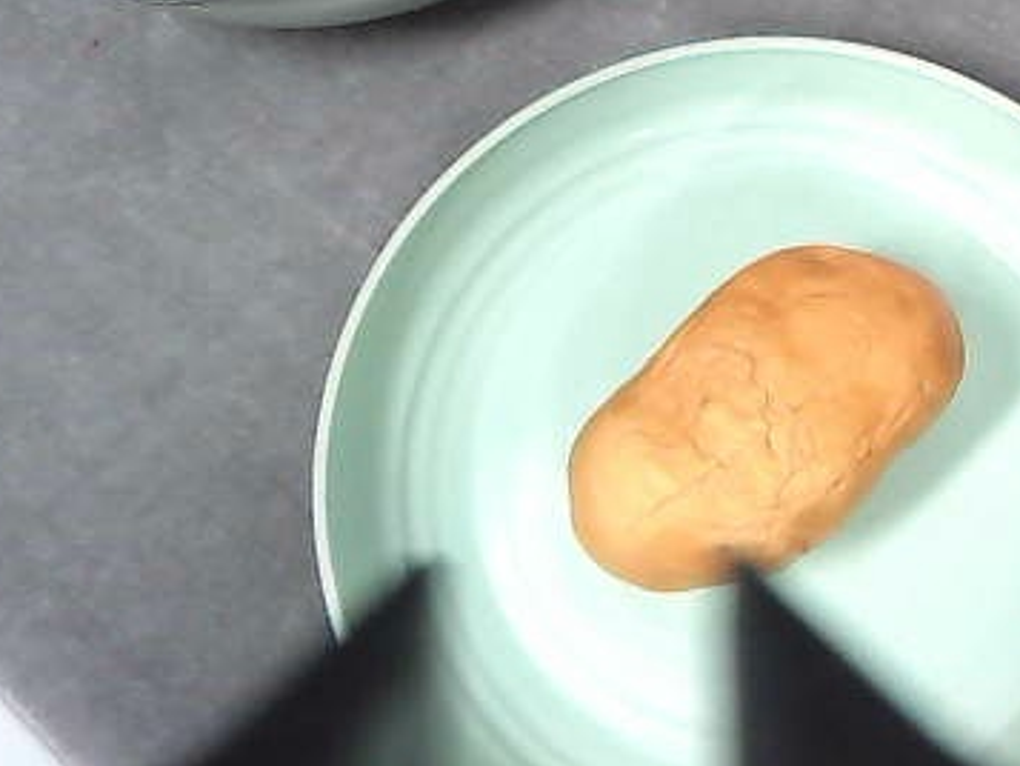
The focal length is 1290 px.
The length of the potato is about 9 centimetres.
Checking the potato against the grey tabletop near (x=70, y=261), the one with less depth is the potato.
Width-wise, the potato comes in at 5 centimetres.
